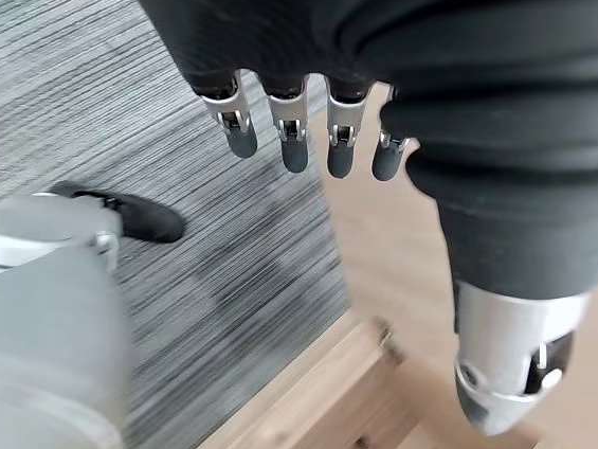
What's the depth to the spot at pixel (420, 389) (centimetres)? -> ~56.9 centimetres
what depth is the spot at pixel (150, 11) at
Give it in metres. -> ~0.074 metres
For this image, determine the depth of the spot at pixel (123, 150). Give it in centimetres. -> ~55.2 centimetres
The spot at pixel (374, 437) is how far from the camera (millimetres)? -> ~704 millimetres
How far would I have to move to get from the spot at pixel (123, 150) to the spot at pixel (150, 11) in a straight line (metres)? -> ~0.540 metres
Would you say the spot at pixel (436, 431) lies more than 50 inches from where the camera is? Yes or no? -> No
